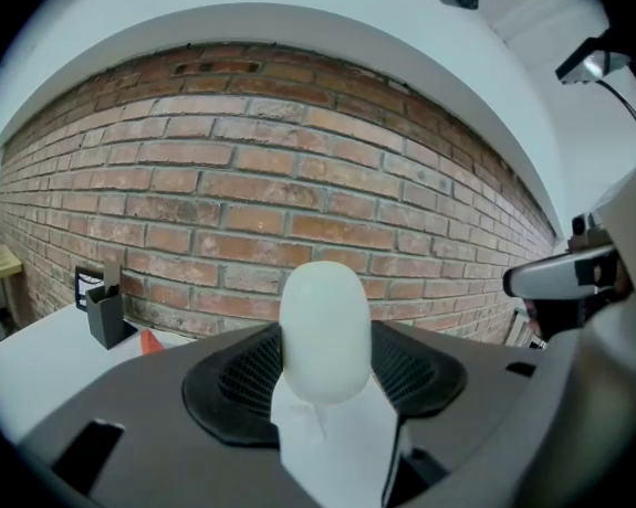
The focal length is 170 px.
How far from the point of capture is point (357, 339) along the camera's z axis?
8.8 cm

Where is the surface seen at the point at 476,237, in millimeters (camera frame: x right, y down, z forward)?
(531, -51, 426)

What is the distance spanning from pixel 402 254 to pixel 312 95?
41.5cm

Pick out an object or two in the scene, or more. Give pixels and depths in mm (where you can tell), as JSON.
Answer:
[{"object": "black box", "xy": [105, 313]}, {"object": "soap", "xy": [324, 325], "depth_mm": 88}]

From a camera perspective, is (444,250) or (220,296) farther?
(444,250)

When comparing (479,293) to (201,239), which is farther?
(479,293)

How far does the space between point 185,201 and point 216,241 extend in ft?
0.329

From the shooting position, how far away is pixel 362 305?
9.6 cm

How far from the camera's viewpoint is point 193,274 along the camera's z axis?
0.287 meters

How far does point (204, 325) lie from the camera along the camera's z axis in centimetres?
30.4

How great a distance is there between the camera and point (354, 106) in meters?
0.292

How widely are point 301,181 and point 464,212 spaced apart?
0.488 m

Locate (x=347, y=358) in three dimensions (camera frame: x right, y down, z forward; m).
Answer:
(0.016, 0.060, 0.085)

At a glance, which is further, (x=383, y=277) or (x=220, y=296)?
(x=383, y=277)

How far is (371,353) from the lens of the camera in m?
0.090

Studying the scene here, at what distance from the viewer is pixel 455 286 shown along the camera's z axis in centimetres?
43.1

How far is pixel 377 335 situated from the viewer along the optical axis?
0.084 metres

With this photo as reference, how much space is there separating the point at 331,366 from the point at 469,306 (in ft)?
2.253
